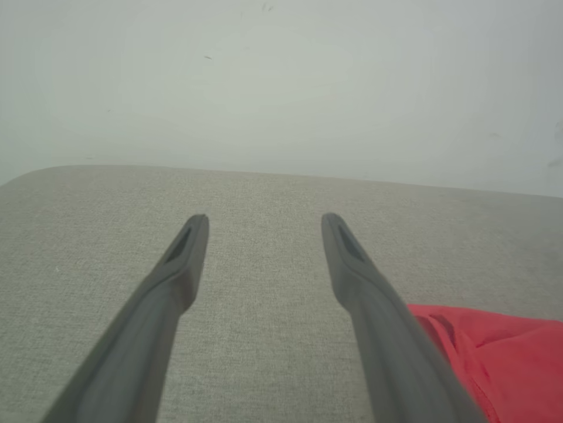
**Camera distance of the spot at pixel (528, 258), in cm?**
Around 34.8 centimeters.

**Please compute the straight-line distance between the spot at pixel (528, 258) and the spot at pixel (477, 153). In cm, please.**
Around 42.1 centimeters.

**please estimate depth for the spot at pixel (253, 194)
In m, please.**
Around 0.418 meters.

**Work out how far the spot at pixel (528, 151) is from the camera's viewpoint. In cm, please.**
Around 68.3 centimeters.

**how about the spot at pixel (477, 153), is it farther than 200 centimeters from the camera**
No.

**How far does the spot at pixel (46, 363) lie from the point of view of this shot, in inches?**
Around 7.6 inches.

